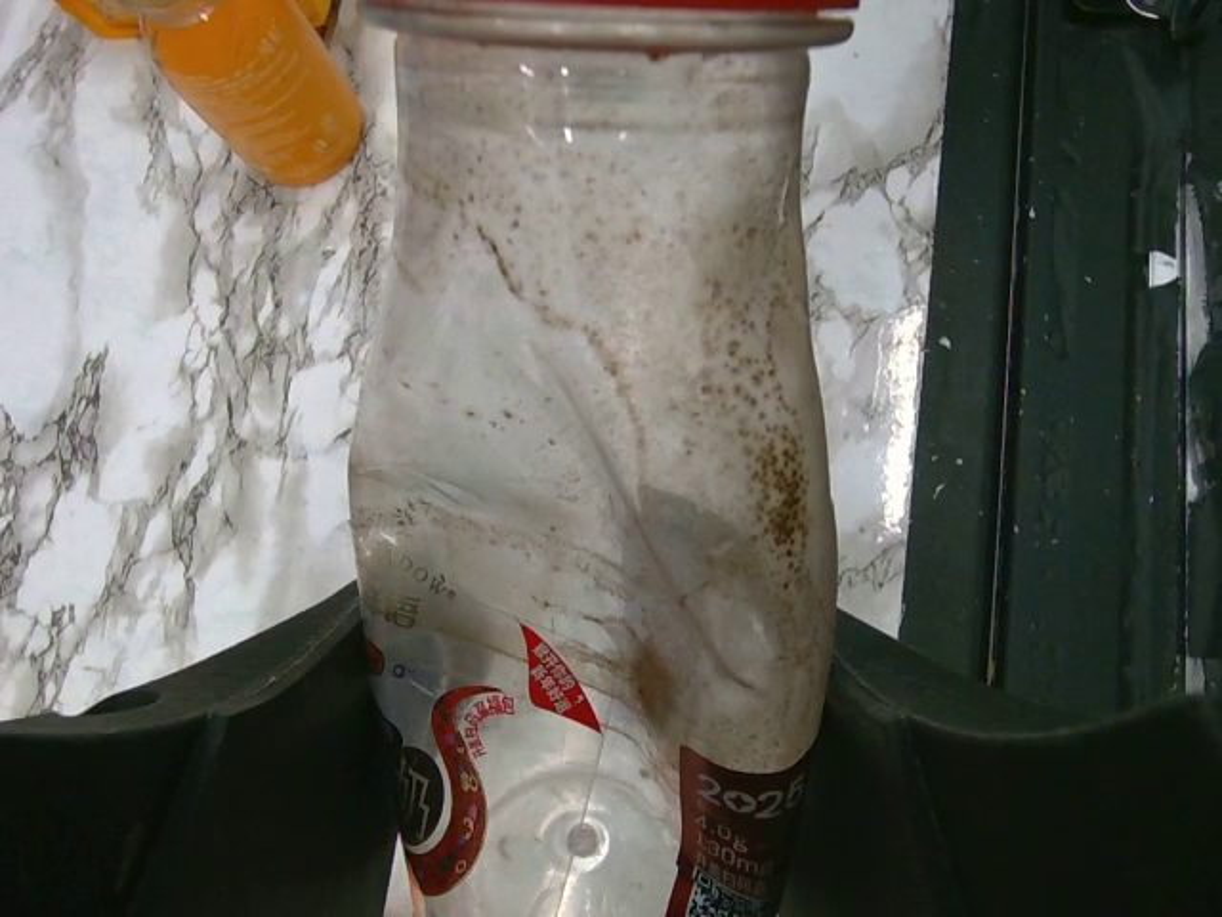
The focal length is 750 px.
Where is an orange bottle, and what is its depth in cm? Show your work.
Pixel: (249, 62)
Edges: (198, 113), (318, 35)
Size in pixels = sqrt((318 - 198)^2 + (113 - 35)^2) = 143 px
Actual size: about 6.1 cm
Depth = focal length * actual size / size in pixels = 750 * 6.1 / 143 = 32.0 cm
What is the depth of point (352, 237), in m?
0.355
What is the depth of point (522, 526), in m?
0.076
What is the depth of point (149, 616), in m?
0.324
